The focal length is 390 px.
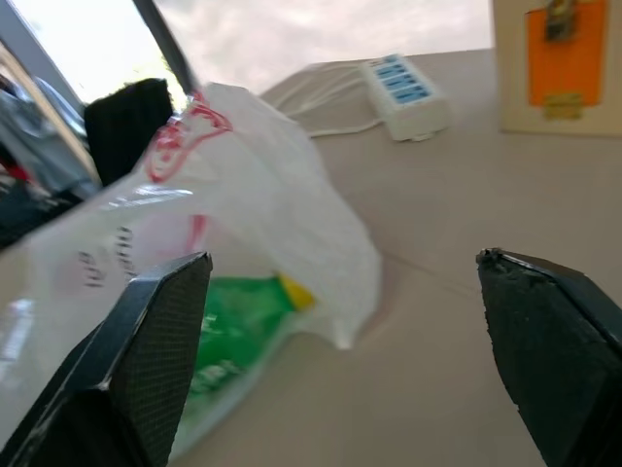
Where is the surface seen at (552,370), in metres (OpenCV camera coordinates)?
(0.046, 0.025, 0.069)

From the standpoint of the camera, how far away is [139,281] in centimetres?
7.7

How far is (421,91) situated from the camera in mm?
372

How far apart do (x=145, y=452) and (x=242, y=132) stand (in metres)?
0.173

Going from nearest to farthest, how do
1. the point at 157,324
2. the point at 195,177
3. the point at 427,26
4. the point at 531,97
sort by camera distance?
1. the point at 157,324
2. the point at 195,177
3. the point at 531,97
4. the point at 427,26

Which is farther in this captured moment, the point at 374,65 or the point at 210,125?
the point at 374,65

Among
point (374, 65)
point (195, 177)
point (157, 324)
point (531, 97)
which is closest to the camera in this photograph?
point (157, 324)

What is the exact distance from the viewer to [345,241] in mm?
217

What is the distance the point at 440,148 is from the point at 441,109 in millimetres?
37

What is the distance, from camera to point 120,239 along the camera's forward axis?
206 mm

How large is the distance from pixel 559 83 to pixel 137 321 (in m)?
0.336

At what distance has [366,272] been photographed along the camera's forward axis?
22.2cm

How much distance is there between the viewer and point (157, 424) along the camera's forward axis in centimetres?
6.7

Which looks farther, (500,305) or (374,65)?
(374,65)

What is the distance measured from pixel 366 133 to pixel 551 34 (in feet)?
0.650

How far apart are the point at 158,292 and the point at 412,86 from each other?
0.384 m

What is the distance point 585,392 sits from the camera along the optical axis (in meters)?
0.061

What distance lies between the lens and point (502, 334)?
3.48 inches

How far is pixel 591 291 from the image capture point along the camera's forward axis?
69 millimetres

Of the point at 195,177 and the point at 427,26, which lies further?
the point at 427,26

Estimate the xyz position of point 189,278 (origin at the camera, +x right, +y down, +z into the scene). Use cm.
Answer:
(-2.6, 1.0, 8.7)

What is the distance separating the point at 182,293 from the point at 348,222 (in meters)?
0.147

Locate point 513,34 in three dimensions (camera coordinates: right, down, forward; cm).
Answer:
(15.7, -15.0, 28.4)
